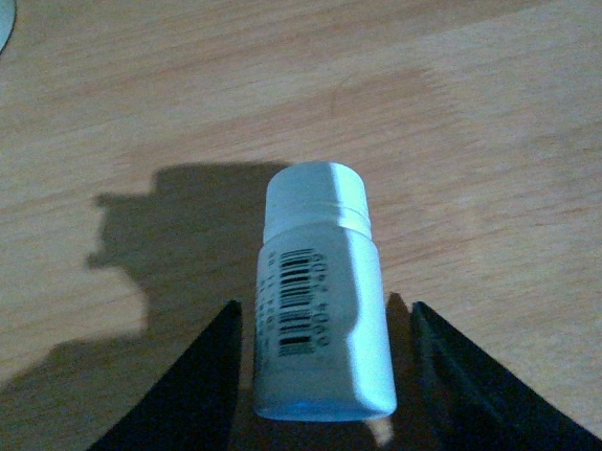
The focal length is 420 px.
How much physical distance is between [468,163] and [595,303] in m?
0.052

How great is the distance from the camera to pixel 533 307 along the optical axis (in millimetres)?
110

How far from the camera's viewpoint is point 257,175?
0.137 metres

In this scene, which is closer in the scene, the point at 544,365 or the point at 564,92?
the point at 544,365

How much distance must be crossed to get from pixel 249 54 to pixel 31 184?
9.4cm

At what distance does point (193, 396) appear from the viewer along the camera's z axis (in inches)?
2.68

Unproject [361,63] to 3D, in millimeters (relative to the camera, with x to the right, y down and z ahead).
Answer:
(23, -62, 158)

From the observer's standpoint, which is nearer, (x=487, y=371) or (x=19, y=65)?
(x=487, y=371)

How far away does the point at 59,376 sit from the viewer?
0.362 feet

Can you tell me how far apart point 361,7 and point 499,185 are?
98 mm

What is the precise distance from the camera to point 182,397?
0.068 m

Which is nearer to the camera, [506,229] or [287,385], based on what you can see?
[287,385]

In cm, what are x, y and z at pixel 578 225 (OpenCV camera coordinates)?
(7.9, 0.0, 12.1)

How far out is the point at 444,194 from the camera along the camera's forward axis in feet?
0.420

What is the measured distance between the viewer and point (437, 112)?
144 mm

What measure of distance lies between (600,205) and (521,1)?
97 millimetres

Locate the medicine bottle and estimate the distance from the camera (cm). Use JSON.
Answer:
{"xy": [320, 314], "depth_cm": 8.5}

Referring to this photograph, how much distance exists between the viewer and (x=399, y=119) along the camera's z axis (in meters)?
0.144
